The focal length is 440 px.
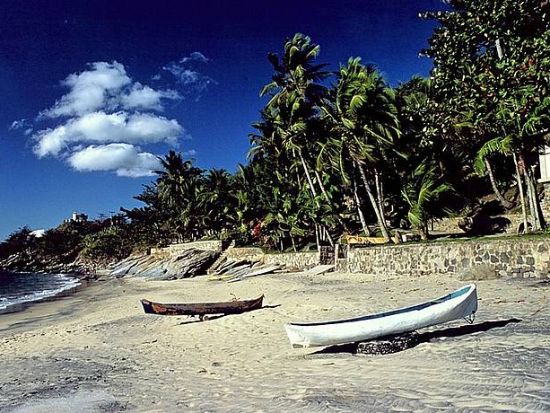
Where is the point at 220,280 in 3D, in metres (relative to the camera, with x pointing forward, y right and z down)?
(27.38, -3.46, 4.66)

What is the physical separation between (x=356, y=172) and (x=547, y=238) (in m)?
14.2

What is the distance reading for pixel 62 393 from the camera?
675cm

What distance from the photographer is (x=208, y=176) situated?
49503mm

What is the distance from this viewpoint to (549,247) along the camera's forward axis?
1246 cm

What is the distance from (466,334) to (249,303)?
21.8 feet

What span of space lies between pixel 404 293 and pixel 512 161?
61.4ft

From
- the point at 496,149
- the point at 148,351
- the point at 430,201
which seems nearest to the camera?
the point at 148,351

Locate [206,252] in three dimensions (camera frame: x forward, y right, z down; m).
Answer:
(36.94, -5.81, 3.93)

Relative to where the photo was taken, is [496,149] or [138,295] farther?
[138,295]

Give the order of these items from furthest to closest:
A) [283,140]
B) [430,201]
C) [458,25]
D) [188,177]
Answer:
[188,177] → [283,140] → [430,201] → [458,25]

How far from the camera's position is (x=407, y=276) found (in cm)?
1735

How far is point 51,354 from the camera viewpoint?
10.1 metres

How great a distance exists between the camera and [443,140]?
73.2 feet

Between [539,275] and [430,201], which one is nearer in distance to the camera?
[539,275]

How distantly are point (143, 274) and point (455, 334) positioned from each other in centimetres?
3755

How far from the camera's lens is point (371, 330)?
6.78 meters

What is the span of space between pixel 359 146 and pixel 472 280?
33.1 feet

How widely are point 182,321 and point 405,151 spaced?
15920 mm

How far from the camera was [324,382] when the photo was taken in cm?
569

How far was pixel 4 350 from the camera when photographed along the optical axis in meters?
11.1

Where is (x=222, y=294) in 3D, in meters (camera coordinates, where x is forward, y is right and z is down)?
(19.49, -2.38, 3.96)

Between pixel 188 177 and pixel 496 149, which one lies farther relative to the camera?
pixel 188 177
